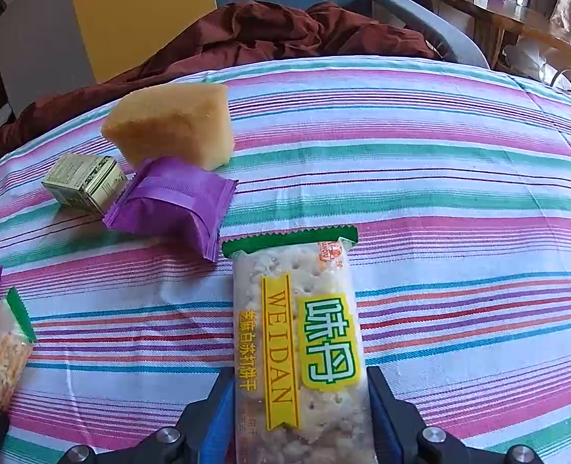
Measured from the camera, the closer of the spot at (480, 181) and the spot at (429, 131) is the spot at (480, 181).
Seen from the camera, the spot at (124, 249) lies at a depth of 6.7 inches.
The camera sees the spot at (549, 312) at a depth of 4.5 inches.
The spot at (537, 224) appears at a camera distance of 5.8 inches.
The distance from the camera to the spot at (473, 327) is 4.6 inches.
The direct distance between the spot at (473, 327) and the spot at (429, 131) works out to 5.7 inches.
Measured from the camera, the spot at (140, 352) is 5.1 inches away.
